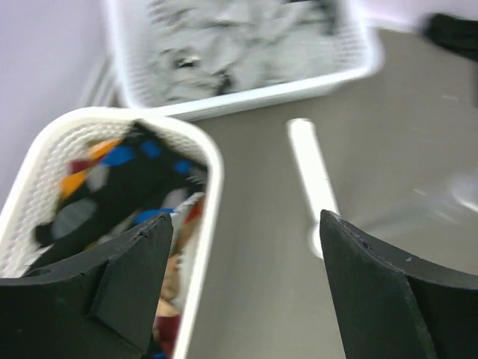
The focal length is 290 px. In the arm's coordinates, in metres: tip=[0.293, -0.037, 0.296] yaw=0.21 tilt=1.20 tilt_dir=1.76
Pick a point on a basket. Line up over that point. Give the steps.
Basket: pixel (58, 143)
Going straight down, the gripper lands at: (237, 257)
Gap right in the picture ~ -0.240 m
Gap up in the picture ~ 0.140 m
Picture right, in the arm's axes = (cos(yaw), sin(yaw)) = (cos(0.21), sin(0.21)) = (0.978, 0.208)
Picture up, in the arm's axes = (-sin(yaw), cos(yaw)) = (-0.208, 0.978)
Move = gap right * picture right + gap up * picture up = -0.240 * (0.978, 0.208) + 0.140 * (-0.208, 0.978) = (-0.264, 0.087) m
Target = tip + move = (0.293, -0.037) + (-0.264, 0.087) = (0.029, 0.050) m
Distance to move = sqrt((-0.264)**2 + 0.087**2) = 0.278 m
Lined up before moving (within 0.02 m)? 0.278 >= 0.02, so no
